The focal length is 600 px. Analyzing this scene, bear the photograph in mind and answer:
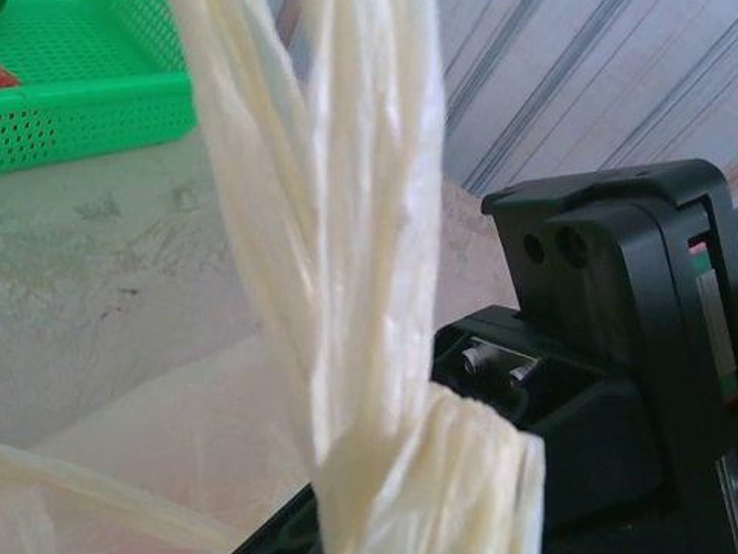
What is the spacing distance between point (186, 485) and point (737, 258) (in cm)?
32.8

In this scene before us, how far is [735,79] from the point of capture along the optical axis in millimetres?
583

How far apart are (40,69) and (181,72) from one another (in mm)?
160

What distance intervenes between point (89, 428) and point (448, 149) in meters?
0.527

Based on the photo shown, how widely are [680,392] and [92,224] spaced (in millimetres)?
423

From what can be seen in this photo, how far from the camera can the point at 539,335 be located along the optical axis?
0.399ft

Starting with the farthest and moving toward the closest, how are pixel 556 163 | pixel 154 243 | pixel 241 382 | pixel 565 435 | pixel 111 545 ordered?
pixel 556 163, pixel 154 243, pixel 241 382, pixel 111 545, pixel 565 435

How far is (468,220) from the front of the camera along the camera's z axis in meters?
0.657

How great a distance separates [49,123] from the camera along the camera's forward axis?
399mm

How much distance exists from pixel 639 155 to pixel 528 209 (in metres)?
0.622

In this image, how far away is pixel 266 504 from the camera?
0.364 meters

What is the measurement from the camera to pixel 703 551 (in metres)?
0.098

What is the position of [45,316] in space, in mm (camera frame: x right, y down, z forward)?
(-200, 25, 376)

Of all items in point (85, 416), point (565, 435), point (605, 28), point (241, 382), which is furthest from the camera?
point (605, 28)

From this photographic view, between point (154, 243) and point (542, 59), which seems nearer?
point (154, 243)

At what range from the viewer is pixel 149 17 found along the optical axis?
1.807ft

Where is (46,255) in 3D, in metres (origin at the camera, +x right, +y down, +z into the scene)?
(-0.213, -0.014, 0.402)

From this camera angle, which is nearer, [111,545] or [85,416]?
[111,545]

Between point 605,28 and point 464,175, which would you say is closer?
point 605,28

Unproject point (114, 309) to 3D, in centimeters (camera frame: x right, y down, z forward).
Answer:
(-16.8, 2.1, 40.0)

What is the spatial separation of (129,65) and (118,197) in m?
0.166

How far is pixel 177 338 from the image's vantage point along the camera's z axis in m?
0.408

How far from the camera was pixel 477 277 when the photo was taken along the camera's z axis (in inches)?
23.57
